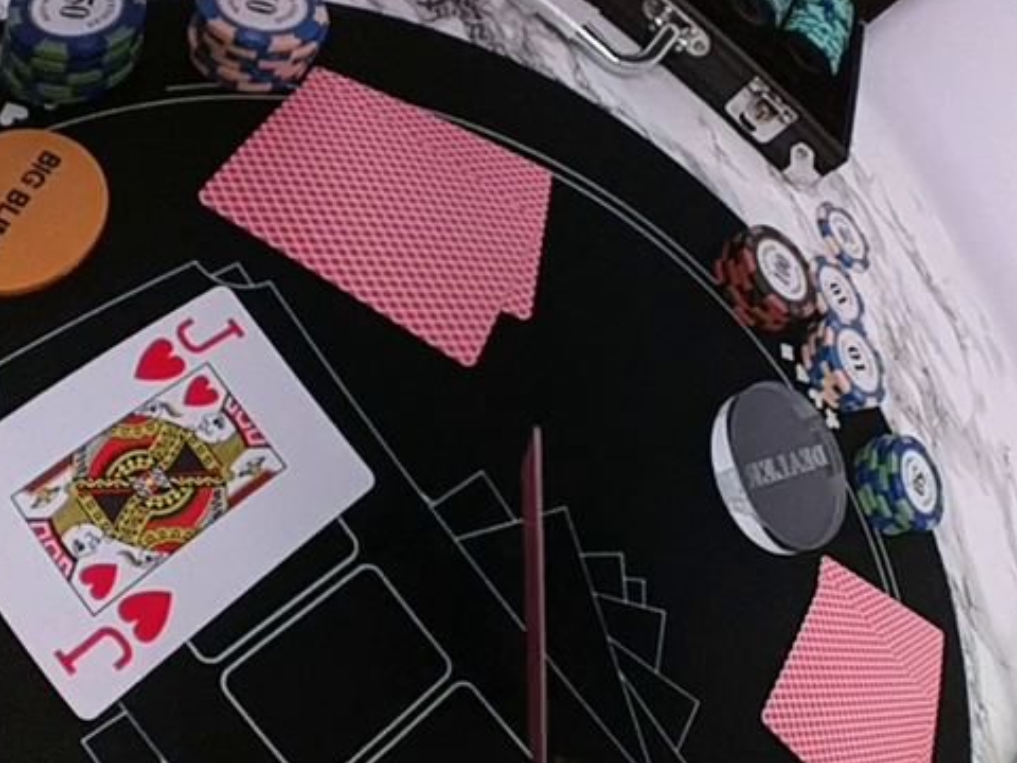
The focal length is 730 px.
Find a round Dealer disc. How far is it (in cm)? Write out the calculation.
Pixel: (772, 448)
Edge pixels: (751, 386), (806, 550)
Span in pixels = sqrt((806 - 751)^2 + (550 - 386)^2) = 173 px
Real span: about 5.9 cm
Depth = focal length * real span / span in pixels = 730 * 5.9 / 173 = 24.9 cm
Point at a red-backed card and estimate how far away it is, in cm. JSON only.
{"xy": [376, 193], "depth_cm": 20.1}
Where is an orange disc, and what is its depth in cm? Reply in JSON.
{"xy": [13, 217], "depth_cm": 14.0}
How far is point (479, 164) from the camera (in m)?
0.226
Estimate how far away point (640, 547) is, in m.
0.206
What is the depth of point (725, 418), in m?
0.234
